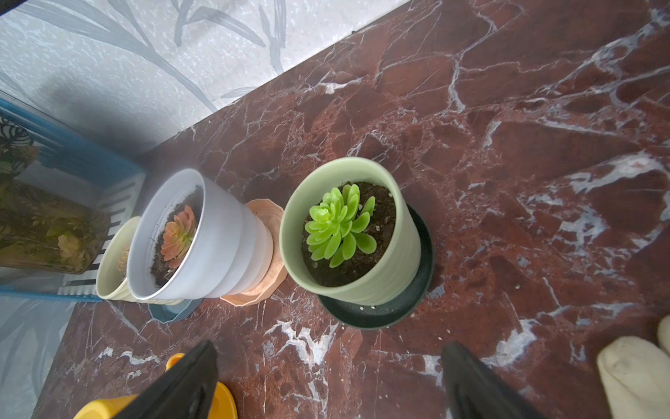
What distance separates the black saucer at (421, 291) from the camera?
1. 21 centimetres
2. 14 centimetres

1

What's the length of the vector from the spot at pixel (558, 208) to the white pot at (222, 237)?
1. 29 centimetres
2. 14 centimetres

1

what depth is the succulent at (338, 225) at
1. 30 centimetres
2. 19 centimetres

2

